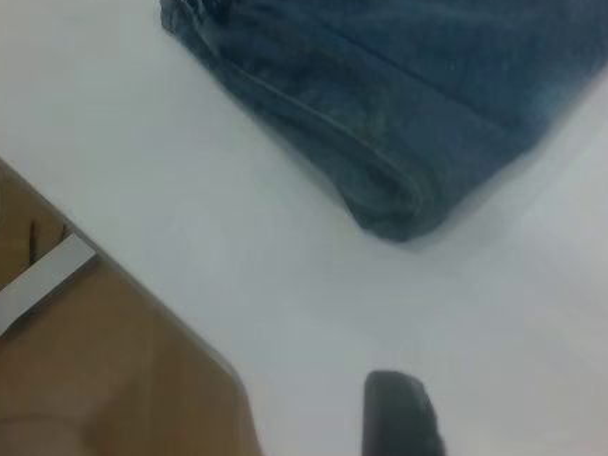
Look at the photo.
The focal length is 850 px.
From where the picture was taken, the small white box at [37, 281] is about 150 cm away.
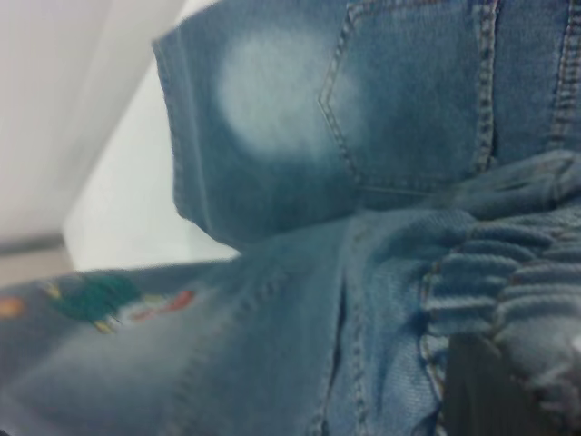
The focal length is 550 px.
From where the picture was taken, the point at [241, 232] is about 47 cm away.
